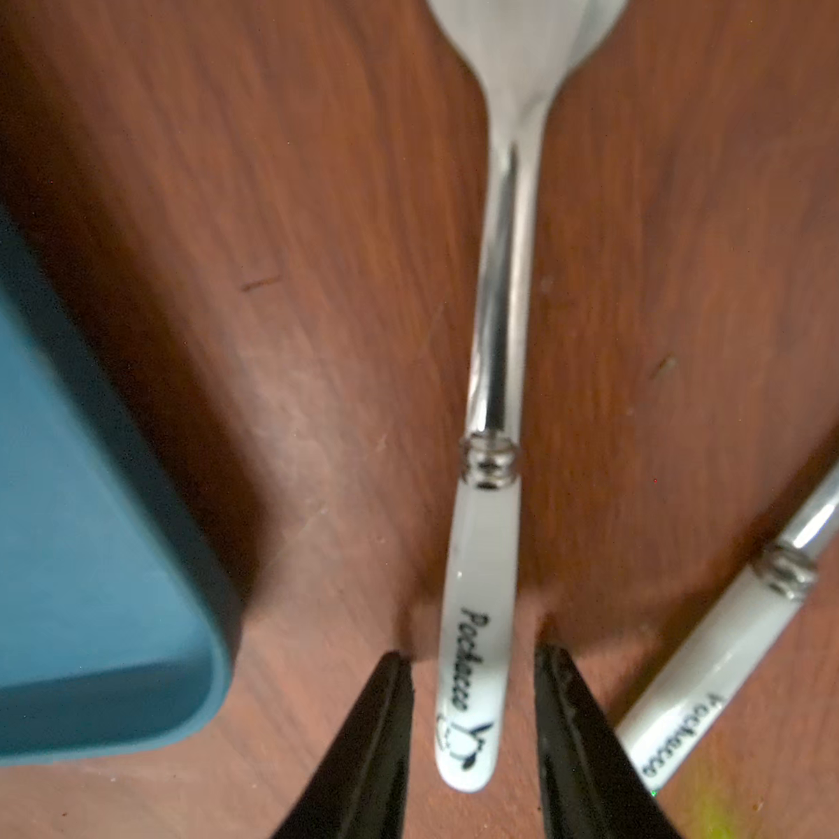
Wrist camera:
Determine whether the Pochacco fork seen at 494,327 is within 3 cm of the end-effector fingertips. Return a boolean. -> False
